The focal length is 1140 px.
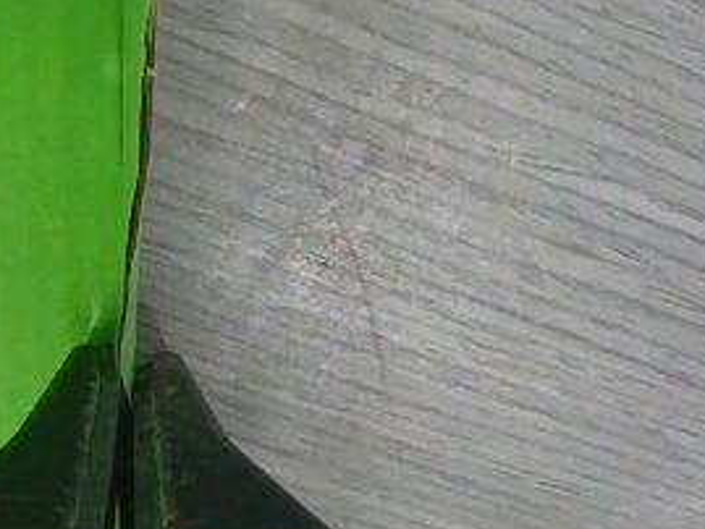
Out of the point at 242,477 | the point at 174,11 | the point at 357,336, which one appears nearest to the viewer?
the point at 242,477

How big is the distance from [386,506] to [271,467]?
1.8 centimetres

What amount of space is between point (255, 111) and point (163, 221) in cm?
1.8

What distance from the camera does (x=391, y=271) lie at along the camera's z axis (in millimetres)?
154

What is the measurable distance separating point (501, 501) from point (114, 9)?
0.295 feet

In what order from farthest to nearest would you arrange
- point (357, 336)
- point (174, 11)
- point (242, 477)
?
point (357, 336), point (174, 11), point (242, 477)

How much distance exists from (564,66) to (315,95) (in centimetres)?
3.2

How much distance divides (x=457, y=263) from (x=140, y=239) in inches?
1.67

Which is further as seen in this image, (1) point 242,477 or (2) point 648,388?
(2) point 648,388

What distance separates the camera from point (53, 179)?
136 millimetres

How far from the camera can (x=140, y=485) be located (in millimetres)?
98

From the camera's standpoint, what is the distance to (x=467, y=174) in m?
0.152

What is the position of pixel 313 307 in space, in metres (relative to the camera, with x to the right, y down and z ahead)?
(-0.006, 0.006, 0.153)

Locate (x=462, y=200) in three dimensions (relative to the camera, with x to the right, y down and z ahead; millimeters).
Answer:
(14, -8, 153)

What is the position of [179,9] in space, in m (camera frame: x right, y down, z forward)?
(-0.021, -0.031, 0.136)

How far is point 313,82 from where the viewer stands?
0.143m

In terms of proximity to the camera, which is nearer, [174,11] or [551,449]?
[174,11]

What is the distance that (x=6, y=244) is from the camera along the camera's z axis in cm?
13.8

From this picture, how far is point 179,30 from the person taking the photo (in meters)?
0.136

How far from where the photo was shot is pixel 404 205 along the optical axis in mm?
151

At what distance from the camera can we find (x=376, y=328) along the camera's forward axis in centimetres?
15.7

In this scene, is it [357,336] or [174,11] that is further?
[357,336]
